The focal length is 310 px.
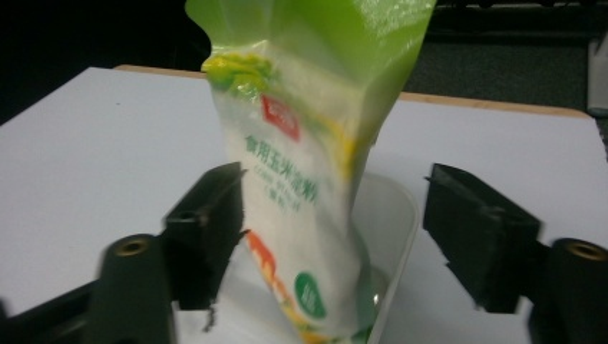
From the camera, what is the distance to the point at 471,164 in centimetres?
28.5

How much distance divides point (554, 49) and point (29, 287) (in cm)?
192.2

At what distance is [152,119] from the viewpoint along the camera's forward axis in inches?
17.63

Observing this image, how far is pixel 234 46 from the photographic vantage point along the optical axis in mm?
168

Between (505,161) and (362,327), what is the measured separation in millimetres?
213

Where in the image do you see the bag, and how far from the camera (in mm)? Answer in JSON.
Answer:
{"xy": [309, 178], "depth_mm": 143}

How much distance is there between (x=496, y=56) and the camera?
1.471m

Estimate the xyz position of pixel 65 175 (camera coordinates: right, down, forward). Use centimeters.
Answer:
(-30.8, 0.5, 40.0)

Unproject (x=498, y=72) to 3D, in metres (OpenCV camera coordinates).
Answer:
(0.875, -0.447, 1.390)

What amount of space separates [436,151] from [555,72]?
1.433m

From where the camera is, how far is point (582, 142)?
0.276 metres

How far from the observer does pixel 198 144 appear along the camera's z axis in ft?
1.273

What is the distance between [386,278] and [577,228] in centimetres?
14.6

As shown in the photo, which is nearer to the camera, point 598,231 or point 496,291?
point 496,291

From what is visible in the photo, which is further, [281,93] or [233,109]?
[233,109]

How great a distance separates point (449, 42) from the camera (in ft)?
5.362

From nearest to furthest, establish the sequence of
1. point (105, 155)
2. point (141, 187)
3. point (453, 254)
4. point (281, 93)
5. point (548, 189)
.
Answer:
point (453, 254), point (281, 93), point (548, 189), point (141, 187), point (105, 155)

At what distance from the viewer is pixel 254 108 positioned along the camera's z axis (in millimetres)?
170
